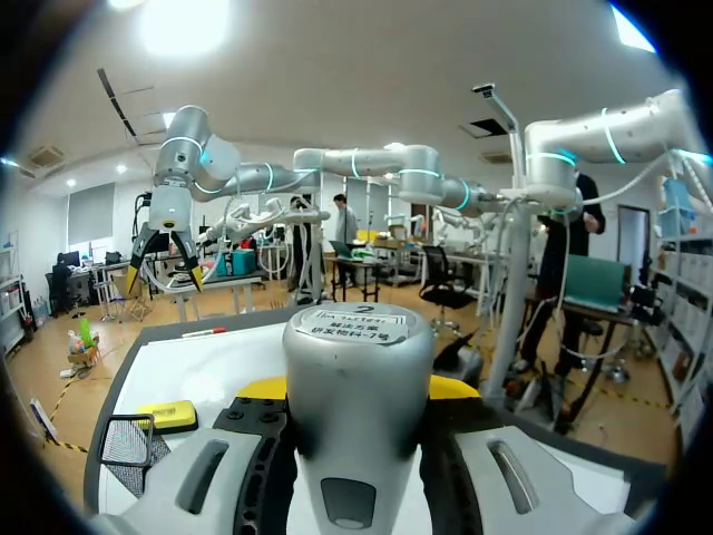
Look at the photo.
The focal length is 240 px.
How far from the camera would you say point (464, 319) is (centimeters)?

268.4

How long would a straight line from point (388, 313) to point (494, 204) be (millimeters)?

934

